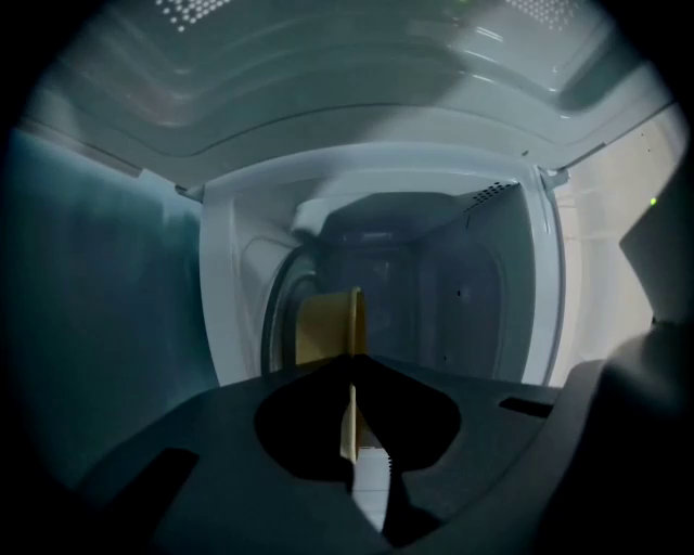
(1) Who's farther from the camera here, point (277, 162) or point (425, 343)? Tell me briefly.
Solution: Point (425, 343), I'd say.
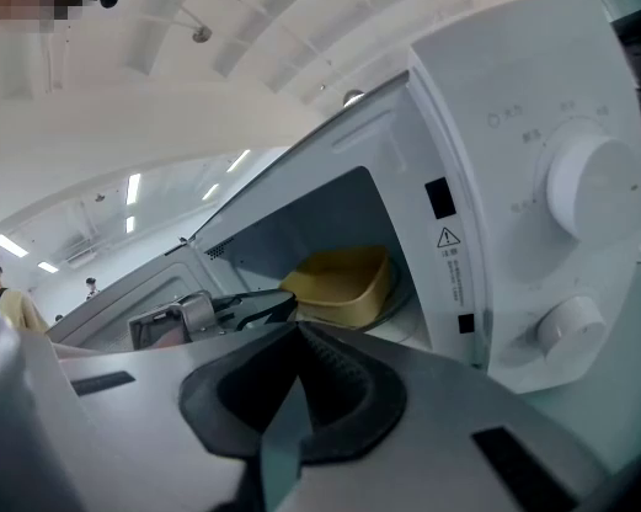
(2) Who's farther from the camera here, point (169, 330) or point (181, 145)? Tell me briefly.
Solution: Point (181, 145), I'd say.
